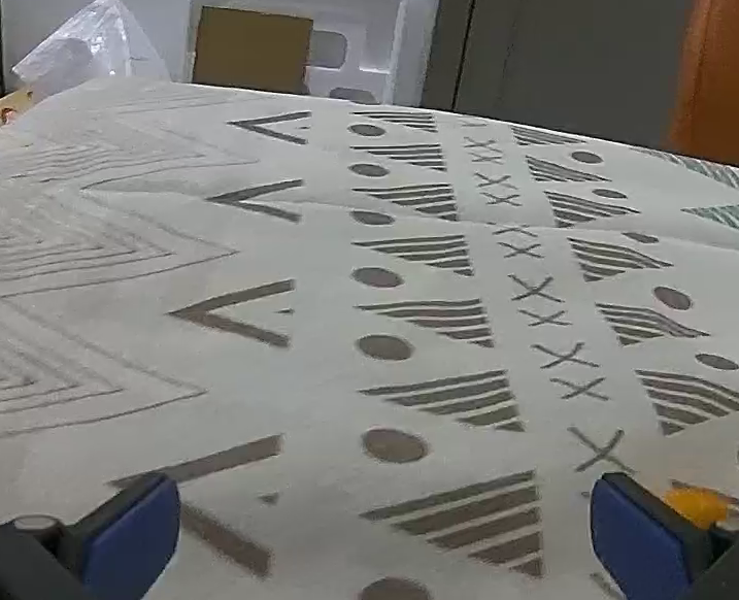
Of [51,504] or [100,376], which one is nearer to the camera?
[51,504]

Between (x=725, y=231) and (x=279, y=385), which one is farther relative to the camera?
(x=725, y=231)

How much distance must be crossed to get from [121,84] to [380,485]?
33.3cm

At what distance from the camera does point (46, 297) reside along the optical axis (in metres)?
0.257

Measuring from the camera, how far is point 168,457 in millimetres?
200

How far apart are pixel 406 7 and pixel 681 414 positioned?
57.54 inches

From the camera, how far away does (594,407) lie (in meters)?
0.235

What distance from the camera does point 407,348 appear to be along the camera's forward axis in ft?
0.836

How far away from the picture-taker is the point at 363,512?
195 mm

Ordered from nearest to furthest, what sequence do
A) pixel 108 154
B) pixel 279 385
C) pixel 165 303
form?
pixel 279 385
pixel 165 303
pixel 108 154

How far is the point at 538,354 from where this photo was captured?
0.855 ft

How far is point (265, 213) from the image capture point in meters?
0.324

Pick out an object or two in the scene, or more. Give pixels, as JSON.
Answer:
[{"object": "kumquat", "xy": [696, 503]}]

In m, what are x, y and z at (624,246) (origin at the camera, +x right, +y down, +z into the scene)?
(0.115, -0.024, 0.334)

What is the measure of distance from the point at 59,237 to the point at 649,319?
23.7 centimetres

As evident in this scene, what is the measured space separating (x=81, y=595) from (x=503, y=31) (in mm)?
1632

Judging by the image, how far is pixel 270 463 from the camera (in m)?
0.203

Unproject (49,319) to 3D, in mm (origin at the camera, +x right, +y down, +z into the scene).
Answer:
(-109, 6, 247)
